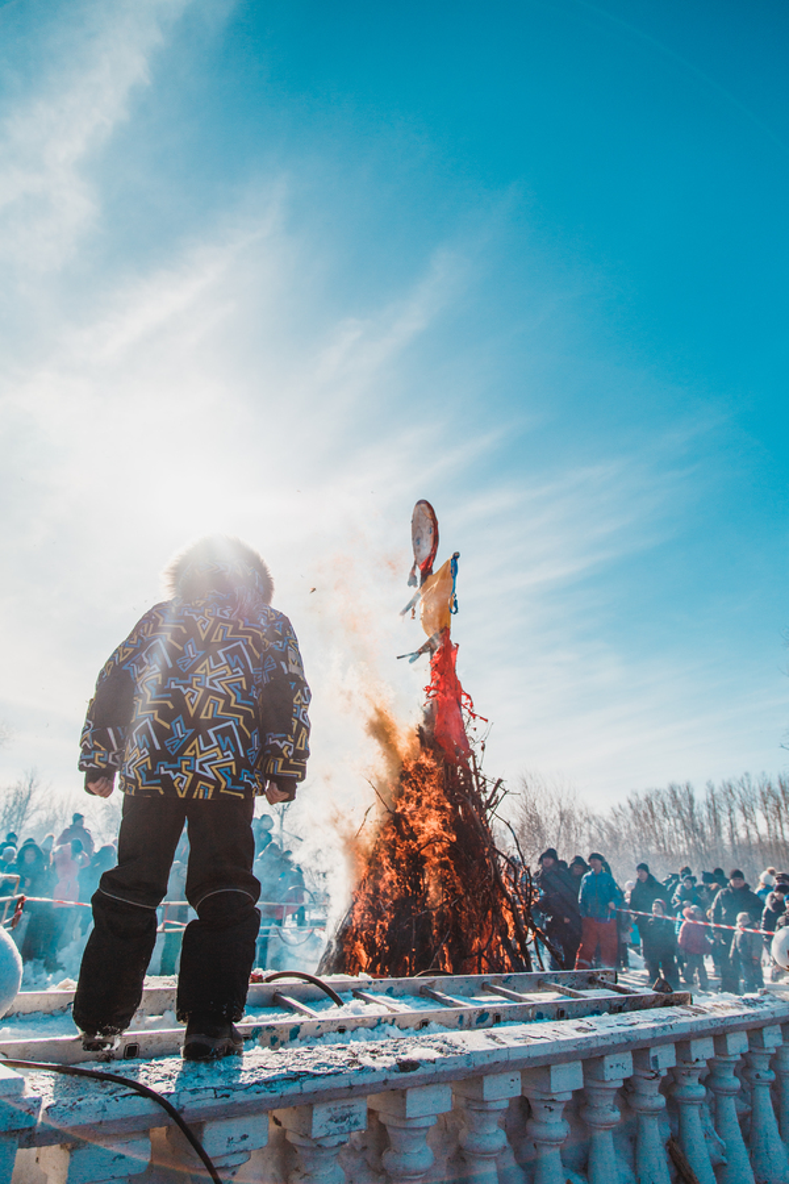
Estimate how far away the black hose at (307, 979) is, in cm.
295.1
